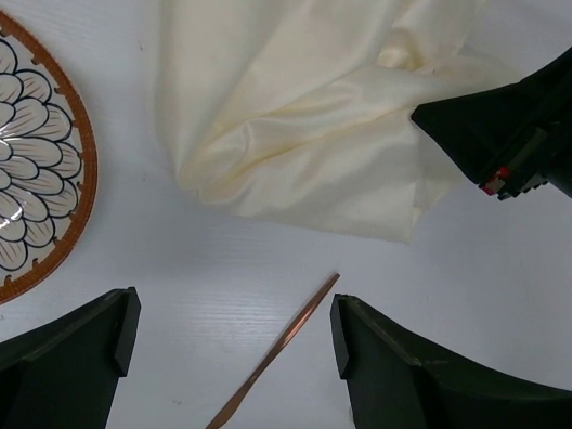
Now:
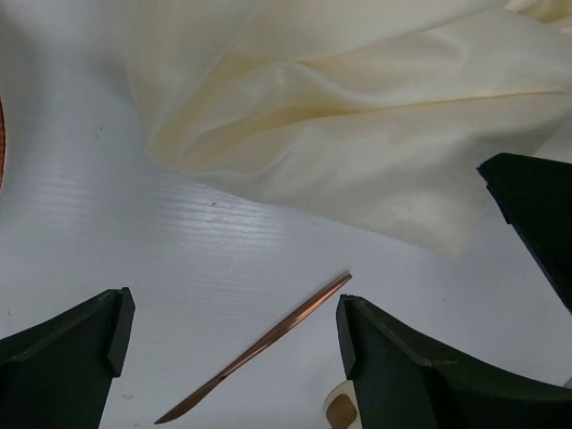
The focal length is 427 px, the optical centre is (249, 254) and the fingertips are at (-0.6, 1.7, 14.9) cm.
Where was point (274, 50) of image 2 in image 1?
[244, 113]
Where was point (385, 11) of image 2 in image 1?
[306, 77]
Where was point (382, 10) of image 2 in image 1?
[305, 77]
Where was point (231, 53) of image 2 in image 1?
[218, 120]
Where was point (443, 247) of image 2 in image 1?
[395, 236]
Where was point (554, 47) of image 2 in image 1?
[413, 80]
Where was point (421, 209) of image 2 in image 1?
[366, 209]
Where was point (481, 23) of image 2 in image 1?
[365, 73]
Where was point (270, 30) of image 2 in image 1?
[239, 102]
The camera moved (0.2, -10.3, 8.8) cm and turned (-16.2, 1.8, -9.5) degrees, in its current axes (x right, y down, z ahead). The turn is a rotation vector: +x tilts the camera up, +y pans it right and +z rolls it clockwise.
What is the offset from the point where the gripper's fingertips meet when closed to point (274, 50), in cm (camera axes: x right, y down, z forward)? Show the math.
In image 1: (244, 113)
Lens distortion: small
Corrected for the turn = (244, 113) rotated by (16.2, -1.8, 9.5) degrees = (267, -38)
Disparity in y = -38 − 50 = -88 px
Pixels from centre = -38 − 254 = -292 px
Depth = (focal length × move down − pixels from centre × move ahead) ÷ disparity = (427 × (-10.3) − (-292) × 8.8) ÷ (-88) = (-4398.1 − (-2569.6)) ÷ (-88) = -1828.5 ÷ (-88) = 20.8 cm
Right of the camera = (x − centre x) × depth ÷ focal length = (274 − 249) × 20.8 ÷ 427 = 1.2 cm
Down from the camera = (y − centre y) × depth ÷ focal length = (50 − 254) × 20.8 ÷ 427 = -9.9 cm
From the fingertips = (right, down, depth) − fingertips = (1.2, -9.9, 20.8) − (-0.6, 1.7, 14.9) = (1.8, -11.6, 5.9) cm
If I closed now, would that point be between the fingertips? no
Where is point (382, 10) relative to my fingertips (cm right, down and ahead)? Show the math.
In image 1: (305, 77)
Lens distortion: small
Corrected for the turn = (305, 77) rotated by (16.2, -1.8, 9.5) degrees = (345, -72)
Disparity in y = -72 − 10 = -82 px
Pixels from centre = -72 − 254 = -326 px
Depth = (focal length × move down − pixels from centre × move ahead) ÷ disparity = (427 × (-10.3) − (-326) × 8.8) ÷ (-82) = (-4398.1 − (-2868.8)) ÷ (-82) = -1529.3 ÷ (-82) = 18.6 cm
Right of the camera = (x − centre x) × depth ÷ focal length = (382 − 249) × 18.6 ÷ 427 = 5.8 cm
Down from the camera = (y − centre y) × depth ÷ focal length = (10 − 254) × 18.6 ÷ 427 = -10.6 cm
From the fingertips = (right, down, depth) − fingertips = (5.8, -10.6, 18.6) − (-0.6, 1.7, 14.9) = (6.4, -12.3, 3.7) cm
If I closed now, would that point be between the fingertips? no
